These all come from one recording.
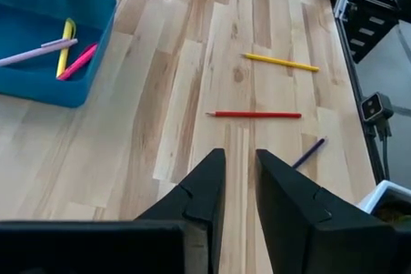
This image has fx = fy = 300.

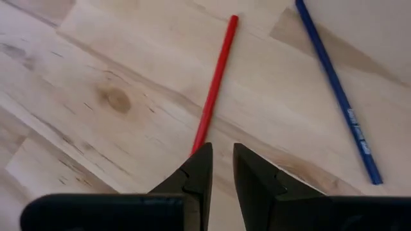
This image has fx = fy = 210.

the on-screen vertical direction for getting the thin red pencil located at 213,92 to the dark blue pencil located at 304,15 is up
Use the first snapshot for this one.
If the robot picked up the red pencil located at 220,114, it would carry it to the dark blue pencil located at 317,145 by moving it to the right in the frame.
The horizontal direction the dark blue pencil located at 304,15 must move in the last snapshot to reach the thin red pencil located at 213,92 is left.
